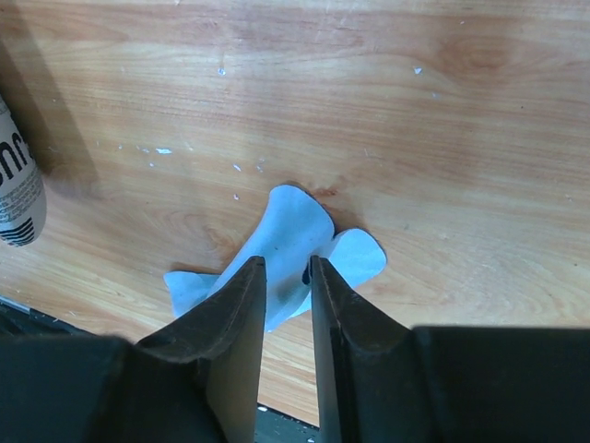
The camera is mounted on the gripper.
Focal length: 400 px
how much further is the spot at (53,178) than the spot at (496,120) from the cam
In inches, please. Roughly is fine. -> around 4in
Could you estimate how far the spot at (46,146) is from the camera in inches? Roughly is fine. -> around 8in
How far back from the lens is the spot at (129,286) in inches? Roughly is fine. -> around 11in
Which is closest to the camera between the spot at (29,125) and the spot at (120,120)? -> the spot at (120,120)
The spot at (267,133) — depth in inches? Roughly is fine. -> around 6in
Quick check: how far is the spot at (53,178) from the spot at (267,133) in inches? Roughly is fine. -> around 6in
